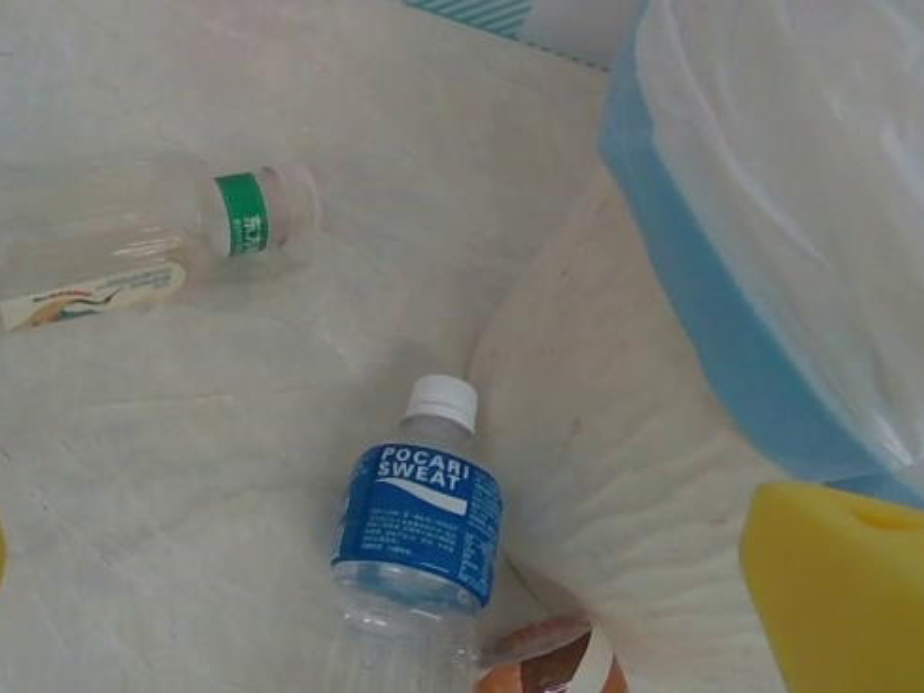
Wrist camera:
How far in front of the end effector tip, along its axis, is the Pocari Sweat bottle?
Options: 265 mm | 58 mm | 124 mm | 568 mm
124 mm
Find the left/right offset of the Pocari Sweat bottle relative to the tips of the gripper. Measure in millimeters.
Right 18 mm
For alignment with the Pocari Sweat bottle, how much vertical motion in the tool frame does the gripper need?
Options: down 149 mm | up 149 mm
down 149 mm
